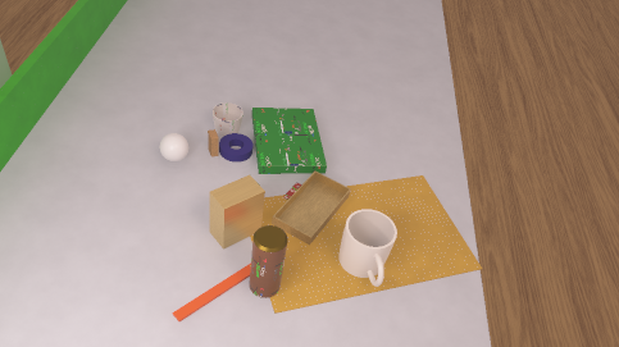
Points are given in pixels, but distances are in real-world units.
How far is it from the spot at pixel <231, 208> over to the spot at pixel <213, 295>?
about 147 millimetres

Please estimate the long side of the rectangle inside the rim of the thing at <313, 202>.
about 154 millimetres

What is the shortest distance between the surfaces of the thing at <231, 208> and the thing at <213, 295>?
about 49 millimetres

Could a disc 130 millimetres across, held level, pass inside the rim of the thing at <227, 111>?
no

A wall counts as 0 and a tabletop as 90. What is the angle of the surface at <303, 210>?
about 90 deg

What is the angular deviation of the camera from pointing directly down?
about 47 deg

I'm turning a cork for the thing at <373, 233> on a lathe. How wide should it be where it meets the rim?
about 81 millimetres

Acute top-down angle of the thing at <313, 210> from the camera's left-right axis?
about 59 deg

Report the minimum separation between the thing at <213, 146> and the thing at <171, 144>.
about 43 millimetres

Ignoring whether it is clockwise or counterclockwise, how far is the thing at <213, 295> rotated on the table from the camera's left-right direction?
about 43 deg

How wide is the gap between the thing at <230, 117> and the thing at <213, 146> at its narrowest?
about 38 millimetres

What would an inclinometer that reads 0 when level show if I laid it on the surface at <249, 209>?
about 90 deg

